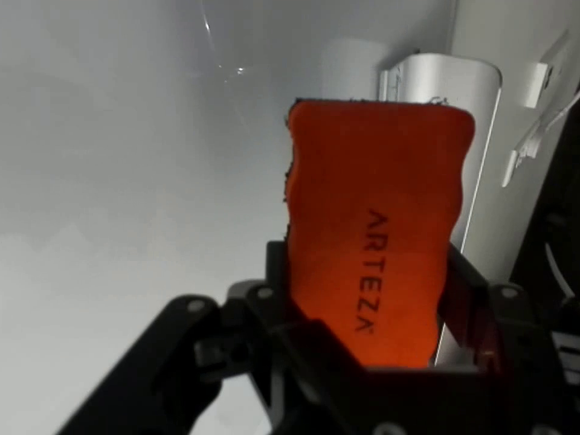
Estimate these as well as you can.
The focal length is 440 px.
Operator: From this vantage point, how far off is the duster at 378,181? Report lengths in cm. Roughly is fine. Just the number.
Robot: 14
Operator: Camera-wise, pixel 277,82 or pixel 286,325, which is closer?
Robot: pixel 286,325
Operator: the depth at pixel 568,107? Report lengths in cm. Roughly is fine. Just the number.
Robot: 91
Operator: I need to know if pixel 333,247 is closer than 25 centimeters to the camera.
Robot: Yes.
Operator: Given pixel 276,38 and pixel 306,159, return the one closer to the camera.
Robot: pixel 306,159
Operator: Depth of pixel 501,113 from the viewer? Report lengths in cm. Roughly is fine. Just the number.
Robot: 63
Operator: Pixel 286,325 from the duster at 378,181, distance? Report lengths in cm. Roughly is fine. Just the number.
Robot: 6
